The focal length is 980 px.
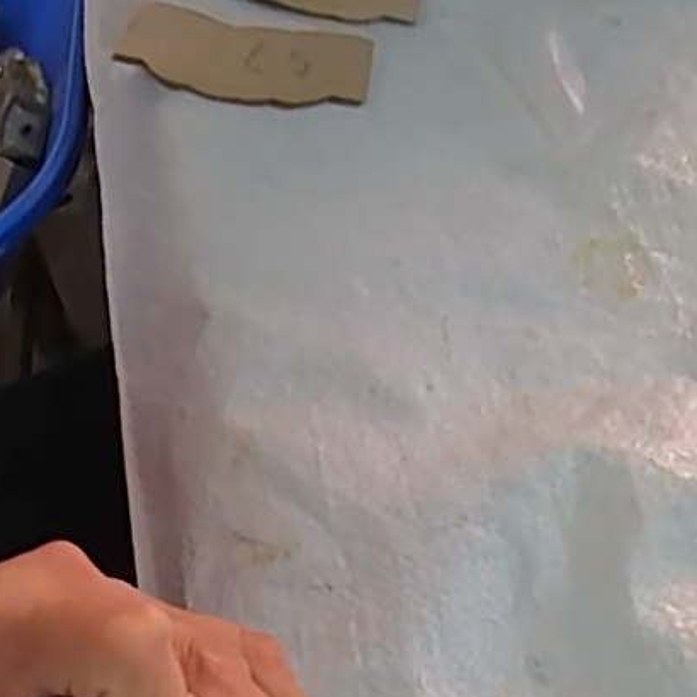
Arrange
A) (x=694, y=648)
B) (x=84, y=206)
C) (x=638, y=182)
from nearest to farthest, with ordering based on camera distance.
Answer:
(x=694, y=648) < (x=638, y=182) < (x=84, y=206)

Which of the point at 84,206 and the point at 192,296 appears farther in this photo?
the point at 84,206

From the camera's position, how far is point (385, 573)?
305 millimetres

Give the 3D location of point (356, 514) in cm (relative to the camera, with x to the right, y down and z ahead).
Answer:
(0.2, 5.4, 31.5)

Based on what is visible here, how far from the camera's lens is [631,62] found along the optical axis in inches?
18.04

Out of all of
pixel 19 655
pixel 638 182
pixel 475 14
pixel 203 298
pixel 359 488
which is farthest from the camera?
pixel 475 14

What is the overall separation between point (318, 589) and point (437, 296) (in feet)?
0.418

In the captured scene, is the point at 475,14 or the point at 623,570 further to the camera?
the point at 475,14

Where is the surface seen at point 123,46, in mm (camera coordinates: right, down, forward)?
(-102, -137, 449)

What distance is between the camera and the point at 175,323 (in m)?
0.382

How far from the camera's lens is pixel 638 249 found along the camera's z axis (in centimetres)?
40.0

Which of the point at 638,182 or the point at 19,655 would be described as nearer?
the point at 19,655

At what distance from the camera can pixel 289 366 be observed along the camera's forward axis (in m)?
0.351

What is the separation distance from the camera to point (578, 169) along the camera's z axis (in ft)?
1.376

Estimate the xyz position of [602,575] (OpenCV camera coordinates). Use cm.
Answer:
(8.0, 7.2, 30.6)

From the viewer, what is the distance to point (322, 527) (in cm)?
31.4

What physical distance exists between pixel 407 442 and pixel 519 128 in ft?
0.562

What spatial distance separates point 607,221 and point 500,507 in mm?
148

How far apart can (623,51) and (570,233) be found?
116 mm

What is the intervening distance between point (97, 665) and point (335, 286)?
0.210 meters

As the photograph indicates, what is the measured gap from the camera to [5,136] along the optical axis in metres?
0.603

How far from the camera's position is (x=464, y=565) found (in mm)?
306

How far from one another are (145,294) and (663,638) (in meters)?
0.238
